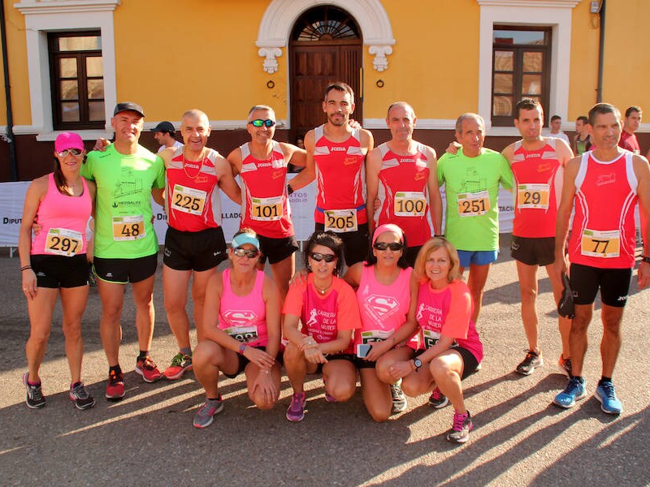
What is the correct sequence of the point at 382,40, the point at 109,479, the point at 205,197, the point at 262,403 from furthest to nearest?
the point at 382,40
the point at 205,197
the point at 262,403
the point at 109,479

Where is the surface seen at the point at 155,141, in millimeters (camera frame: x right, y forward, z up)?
(-3388, 11182, 2041)

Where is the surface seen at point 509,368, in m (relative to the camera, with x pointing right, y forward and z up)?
(1.41, 4.23, -0.96)

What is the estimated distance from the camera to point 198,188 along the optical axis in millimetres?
4130

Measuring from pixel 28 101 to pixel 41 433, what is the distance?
991cm

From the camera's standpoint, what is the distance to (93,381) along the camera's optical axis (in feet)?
13.7

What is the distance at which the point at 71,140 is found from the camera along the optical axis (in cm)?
367

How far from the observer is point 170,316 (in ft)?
13.8

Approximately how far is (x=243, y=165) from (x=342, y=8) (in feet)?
24.3

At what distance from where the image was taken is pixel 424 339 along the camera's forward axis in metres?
3.60

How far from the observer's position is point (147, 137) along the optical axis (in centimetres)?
1123

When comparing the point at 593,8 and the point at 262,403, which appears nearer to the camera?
the point at 262,403

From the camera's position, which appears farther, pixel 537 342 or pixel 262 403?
pixel 537 342

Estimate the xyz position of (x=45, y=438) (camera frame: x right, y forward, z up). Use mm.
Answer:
(-1654, 3326, -1159)

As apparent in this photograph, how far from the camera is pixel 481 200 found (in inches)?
164

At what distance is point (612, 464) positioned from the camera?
9.48 feet

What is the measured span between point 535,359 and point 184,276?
274 cm

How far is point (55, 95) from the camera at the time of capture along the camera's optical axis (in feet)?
38.2

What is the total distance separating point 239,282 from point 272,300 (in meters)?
0.27

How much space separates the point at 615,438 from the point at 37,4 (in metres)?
12.1

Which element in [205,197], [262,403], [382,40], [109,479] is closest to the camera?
[109,479]

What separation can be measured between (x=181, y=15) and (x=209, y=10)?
21.5 inches

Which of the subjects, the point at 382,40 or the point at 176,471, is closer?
the point at 176,471
